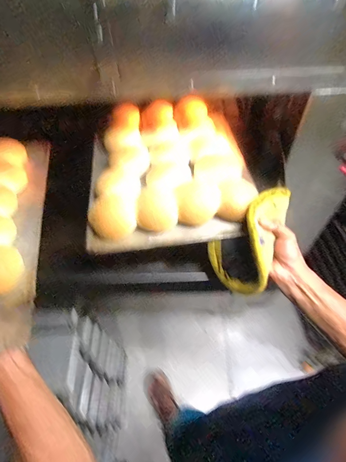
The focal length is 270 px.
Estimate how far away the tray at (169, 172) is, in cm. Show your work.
Edges: (90, 191), (257, 191)
Actual size ≈ 35.6 cm
Size in pixels = 257 - 90 = 167 px
Distance = focal length * actual size / size in pixels = 270 * 35.6 / 167 = 57.6 cm
